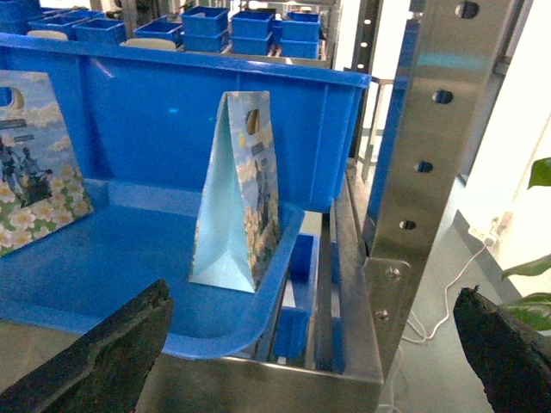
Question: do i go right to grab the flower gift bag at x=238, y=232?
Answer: no

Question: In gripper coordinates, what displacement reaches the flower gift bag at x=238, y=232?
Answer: 4.6 cm left, 7.8 cm down and 15.1 cm forward

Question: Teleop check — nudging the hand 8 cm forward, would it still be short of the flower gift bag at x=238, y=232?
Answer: yes

